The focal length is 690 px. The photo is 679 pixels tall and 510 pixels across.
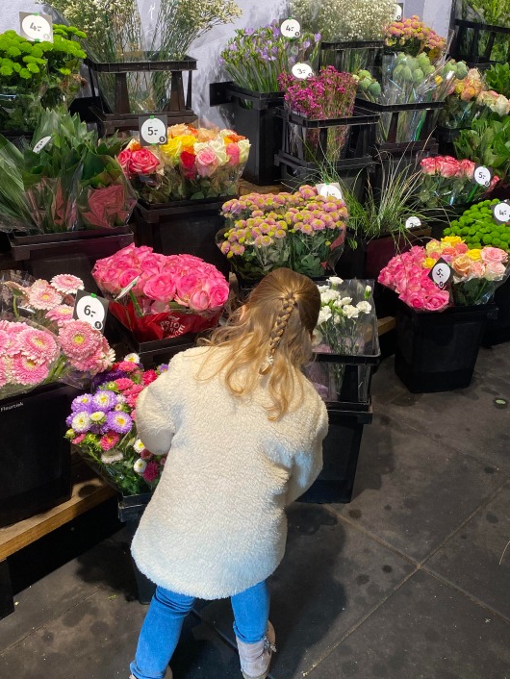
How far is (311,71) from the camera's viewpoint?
301cm

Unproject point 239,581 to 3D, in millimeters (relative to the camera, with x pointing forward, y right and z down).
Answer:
(1501, -32, 512)

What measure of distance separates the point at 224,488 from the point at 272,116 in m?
2.24

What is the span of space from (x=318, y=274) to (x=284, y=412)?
1.18 metres

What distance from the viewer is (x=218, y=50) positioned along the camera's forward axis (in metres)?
3.41

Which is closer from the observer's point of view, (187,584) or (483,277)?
(187,584)

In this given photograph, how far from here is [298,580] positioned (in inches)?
81.3

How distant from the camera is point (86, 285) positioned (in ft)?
7.92

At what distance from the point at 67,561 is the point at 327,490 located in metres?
0.83

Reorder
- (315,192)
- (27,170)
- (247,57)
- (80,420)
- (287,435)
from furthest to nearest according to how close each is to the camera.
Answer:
(247,57), (315,192), (27,170), (80,420), (287,435)

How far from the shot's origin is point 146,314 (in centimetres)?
210

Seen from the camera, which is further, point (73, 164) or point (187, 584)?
point (73, 164)

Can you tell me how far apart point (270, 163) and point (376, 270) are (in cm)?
74

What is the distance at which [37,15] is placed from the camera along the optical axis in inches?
98.7

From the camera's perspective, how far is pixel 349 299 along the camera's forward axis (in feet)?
7.37

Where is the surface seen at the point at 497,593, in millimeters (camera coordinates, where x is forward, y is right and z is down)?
(2017, 708, 738)

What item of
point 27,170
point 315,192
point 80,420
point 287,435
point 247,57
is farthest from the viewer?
point 247,57

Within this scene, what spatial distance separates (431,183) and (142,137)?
1402mm

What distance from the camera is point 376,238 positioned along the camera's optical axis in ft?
9.90

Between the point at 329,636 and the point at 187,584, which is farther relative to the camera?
the point at 329,636

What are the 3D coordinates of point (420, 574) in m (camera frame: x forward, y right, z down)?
(2.08, 0.49, 0.70)

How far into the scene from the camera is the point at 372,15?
3.37 m

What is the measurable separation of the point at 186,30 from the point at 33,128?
931 millimetres
